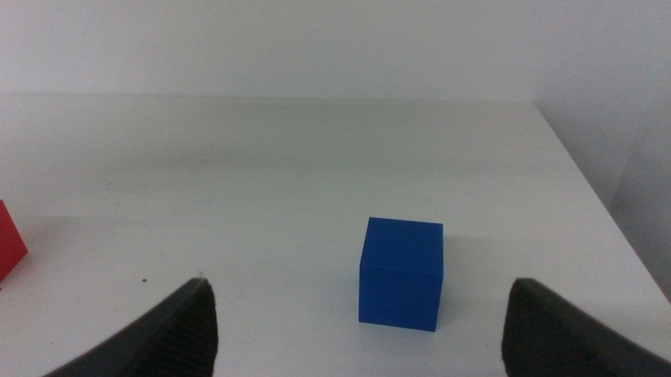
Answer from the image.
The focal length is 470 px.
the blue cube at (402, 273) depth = 27.9 cm.
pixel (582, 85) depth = 60.5 cm.
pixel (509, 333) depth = 11.6 cm.
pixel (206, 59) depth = 62.0 cm.
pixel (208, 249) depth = 37.4 cm.
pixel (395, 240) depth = 29.9 cm.
